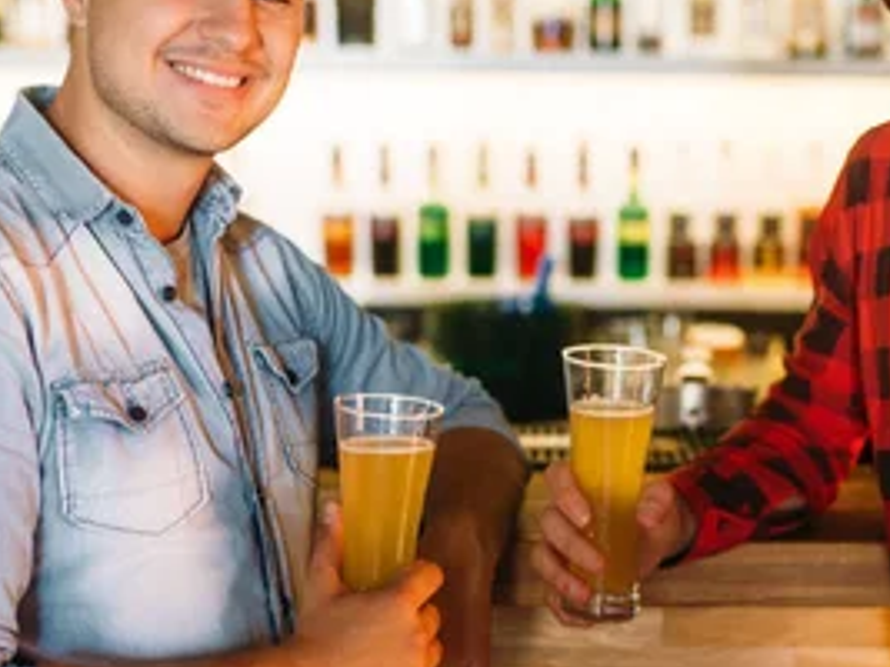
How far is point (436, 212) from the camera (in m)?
3.785
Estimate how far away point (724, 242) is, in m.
3.836
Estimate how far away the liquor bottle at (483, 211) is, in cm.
376.2
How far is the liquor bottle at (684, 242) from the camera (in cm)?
380.7
